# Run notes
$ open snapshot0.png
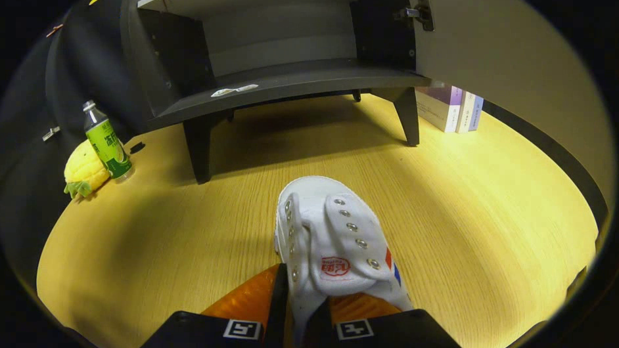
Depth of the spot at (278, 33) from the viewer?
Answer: 40.4 cm
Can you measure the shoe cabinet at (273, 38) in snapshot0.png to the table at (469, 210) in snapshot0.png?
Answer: 54.4 cm
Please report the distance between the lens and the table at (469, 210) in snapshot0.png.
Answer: 19.5 cm
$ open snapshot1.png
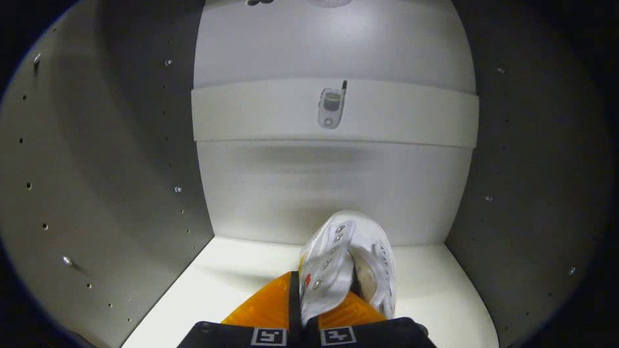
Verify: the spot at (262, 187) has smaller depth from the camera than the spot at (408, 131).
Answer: No
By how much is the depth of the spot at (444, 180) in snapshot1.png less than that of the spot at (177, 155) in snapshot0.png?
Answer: 15.4 cm
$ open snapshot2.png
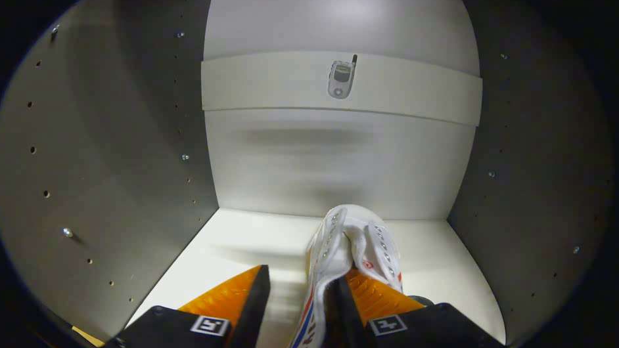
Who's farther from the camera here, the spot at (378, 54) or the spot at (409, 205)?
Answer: The spot at (409, 205)
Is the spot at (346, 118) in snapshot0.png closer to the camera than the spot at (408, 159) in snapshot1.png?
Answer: No
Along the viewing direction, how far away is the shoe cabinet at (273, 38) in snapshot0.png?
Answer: 41.3 cm
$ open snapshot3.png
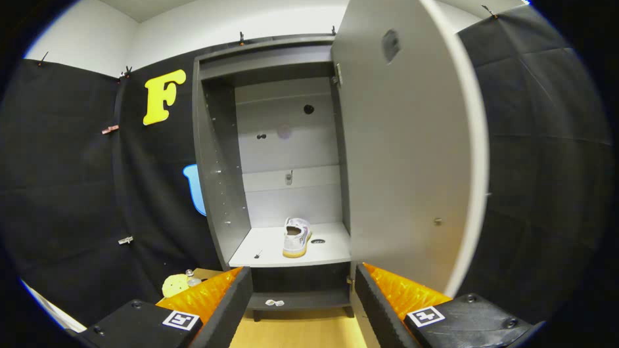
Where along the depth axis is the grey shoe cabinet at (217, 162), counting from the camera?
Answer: 55.4 cm
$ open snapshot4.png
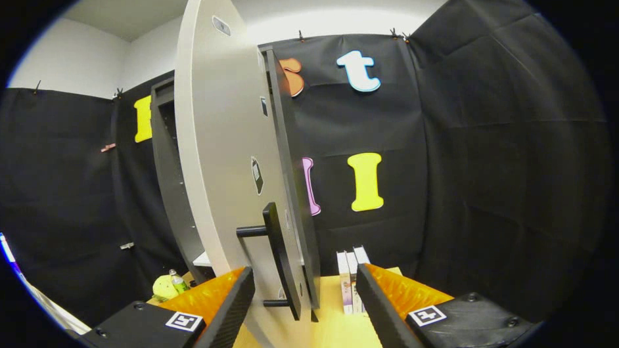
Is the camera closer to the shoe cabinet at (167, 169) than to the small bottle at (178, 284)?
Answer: Yes
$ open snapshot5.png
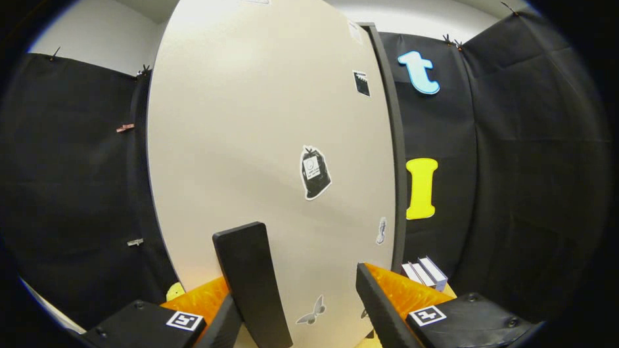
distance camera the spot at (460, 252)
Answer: 81.6 cm
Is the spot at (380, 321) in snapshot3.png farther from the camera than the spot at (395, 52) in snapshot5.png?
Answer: No
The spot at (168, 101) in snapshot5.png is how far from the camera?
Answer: 9.1 cm
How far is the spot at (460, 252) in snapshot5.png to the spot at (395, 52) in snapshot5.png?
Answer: 116.0 cm
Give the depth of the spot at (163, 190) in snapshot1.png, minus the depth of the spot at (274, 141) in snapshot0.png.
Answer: -17.9 cm
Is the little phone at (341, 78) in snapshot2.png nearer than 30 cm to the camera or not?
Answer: Yes
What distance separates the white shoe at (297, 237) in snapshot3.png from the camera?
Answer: 54.5 cm
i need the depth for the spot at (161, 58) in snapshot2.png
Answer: 14.4 cm
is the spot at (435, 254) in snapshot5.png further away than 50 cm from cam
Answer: Yes
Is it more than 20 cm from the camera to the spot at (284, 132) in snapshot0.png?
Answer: Yes
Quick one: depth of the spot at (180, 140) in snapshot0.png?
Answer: 44.7 cm
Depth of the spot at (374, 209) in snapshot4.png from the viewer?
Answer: 99.8 cm
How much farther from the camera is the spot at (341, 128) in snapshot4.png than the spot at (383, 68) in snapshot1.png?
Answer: 77.0 cm
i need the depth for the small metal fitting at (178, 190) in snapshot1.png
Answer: 21.5 cm
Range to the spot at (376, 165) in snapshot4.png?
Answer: 97.6 cm
